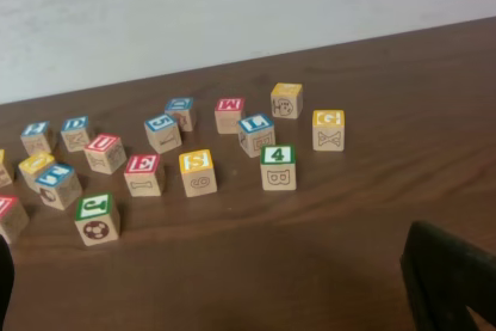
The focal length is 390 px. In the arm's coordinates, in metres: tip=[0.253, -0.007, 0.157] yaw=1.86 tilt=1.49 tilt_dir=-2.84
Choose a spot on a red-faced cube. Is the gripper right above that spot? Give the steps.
Red-faced cube: at (146, 177)
Where the gripper would land: below the picture
Gap right in the picture: about -0.075 m
Gap up in the picture: about 0.227 m
Picture right, in the arm's axes = (cos(yaw), sin(yaw)) = (cos(1.86), sin(1.86)) = (-0.285, 0.958)
Picture up, in the arm's axes = (-sin(yaw), cos(yaw)) = (-0.958, -0.285)
Move = gap right * picture right + gap up * picture up = -0.075 * (-0.285, 0.958) + 0.227 * (-0.958, -0.285) = (-0.196, -0.137) m
Goal = tip + move = (0.253, -0.007) + (-0.196, -0.137) = (0.057, -0.144) m
Length of the move = sqrt((-0.196)^2 + (-0.137)^2) = 0.239 m
Lined up (within 0.02 m)? 0.239 >= 0.02, so no
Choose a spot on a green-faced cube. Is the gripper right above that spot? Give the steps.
Green-faced cube: at (278, 154)
Where the gripper would land: below the picture
Gap right in the picture: about 0.049 m
Gap up in the picture: about 0.227 m
Picture right, in the arm's axes = (cos(yaw), sin(yaw)) = (cos(1.86), sin(1.86)) = (-0.285, 0.958)
Picture up, in the arm's axes = (-sin(yaw), cos(yaw)) = (-0.958, -0.285)
Move = gap right * picture right + gap up * picture up = 0.049 * (-0.285, 0.958) + 0.227 * (-0.958, -0.285) = (-0.231, -0.018) m
Goal = tip + move = (0.253, -0.007) + (-0.231, -0.018) = (0.022, -0.025) m
Length of the move = sqrt((-0.231)^2 + (-0.018)^2) = 0.232 m
Lined up (within 0.02 m)? 0.232 >= 0.02, so no
